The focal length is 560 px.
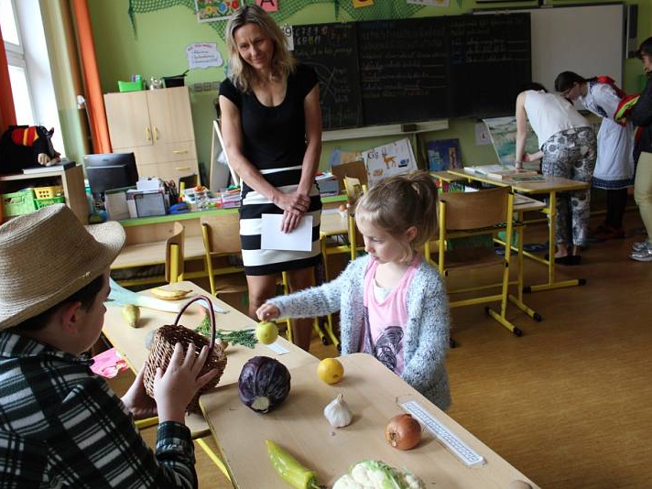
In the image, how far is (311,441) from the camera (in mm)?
1048

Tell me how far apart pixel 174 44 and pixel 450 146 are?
3033 millimetres

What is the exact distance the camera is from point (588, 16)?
20.0 ft

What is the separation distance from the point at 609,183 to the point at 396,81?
226 cm

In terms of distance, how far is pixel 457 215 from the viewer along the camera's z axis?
3288 mm

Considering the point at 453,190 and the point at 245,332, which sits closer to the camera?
the point at 245,332

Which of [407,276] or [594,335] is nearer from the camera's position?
[407,276]

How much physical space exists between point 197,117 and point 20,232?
4913 millimetres

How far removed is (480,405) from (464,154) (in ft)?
13.5

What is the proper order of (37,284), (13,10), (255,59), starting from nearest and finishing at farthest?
(37,284), (255,59), (13,10)

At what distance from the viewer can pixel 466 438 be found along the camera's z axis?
1015 mm

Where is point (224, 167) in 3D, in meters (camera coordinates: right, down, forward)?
(-0.81, -0.62, 4.52)

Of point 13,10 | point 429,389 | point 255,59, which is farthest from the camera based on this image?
point 13,10

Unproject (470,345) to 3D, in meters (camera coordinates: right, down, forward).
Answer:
(0.82, 0.58, 3.22)

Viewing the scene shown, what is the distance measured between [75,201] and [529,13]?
5.02 metres

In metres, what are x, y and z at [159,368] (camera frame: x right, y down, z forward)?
(-0.35, 0.26, 1.17)

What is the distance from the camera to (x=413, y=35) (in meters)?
5.75

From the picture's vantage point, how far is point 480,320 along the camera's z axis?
3.60 meters

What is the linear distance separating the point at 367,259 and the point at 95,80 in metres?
4.27

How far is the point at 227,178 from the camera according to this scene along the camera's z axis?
14.9 ft

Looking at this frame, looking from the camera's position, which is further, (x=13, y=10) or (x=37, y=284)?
(x=13, y=10)

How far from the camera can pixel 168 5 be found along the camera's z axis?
5.39m

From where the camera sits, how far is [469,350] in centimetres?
316
